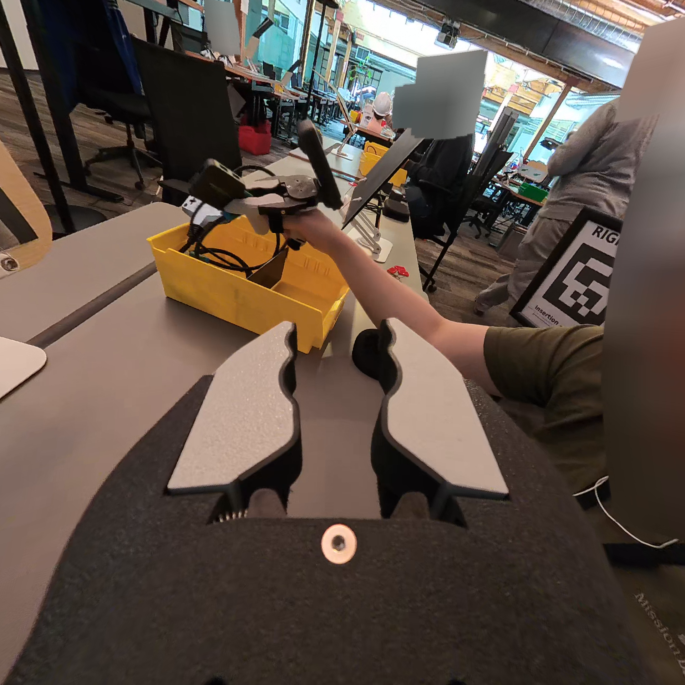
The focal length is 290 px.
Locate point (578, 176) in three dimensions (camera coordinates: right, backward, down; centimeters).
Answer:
(105.9, -129.2, -74.7)

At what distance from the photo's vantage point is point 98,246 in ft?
1.77

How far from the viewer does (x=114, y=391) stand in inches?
13.65

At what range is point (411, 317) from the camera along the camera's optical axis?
1.550 feet

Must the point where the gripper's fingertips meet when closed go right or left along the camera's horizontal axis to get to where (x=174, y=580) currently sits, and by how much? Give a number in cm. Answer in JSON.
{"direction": "left", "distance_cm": 2.5}

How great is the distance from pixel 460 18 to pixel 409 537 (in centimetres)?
676.9

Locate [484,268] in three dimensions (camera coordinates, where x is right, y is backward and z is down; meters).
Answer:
(1.674, -3.393, -0.874)

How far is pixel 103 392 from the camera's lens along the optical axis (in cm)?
34.1

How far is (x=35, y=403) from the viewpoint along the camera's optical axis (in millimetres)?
312

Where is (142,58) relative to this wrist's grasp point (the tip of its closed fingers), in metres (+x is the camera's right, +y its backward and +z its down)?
(-0.691, -0.851, -0.974)

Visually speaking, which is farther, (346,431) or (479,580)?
(346,431)

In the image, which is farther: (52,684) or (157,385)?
(157,385)

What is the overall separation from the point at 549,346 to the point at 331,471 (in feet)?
1.10

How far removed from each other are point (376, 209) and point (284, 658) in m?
1.51

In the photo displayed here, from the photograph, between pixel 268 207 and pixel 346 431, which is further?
pixel 268 207

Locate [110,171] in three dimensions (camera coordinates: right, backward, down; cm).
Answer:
(-191.3, -236.9, -141.0)

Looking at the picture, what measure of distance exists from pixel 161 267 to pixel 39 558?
0.36 metres

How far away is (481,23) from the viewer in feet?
14.15

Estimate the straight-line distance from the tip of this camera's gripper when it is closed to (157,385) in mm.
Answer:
333

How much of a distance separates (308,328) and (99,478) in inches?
11.46

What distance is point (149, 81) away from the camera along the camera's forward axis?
1.03 m

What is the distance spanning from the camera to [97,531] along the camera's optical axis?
54 millimetres

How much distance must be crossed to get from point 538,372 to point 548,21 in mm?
6567

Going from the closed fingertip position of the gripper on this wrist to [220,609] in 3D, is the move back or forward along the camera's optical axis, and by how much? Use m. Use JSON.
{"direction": "back", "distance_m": 0.102}

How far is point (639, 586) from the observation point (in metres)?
0.26

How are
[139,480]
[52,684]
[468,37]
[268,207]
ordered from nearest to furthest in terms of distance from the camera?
[52,684], [139,480], [268,207], [468,37]

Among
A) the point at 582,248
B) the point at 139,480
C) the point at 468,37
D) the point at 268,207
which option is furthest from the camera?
the point at 468,37
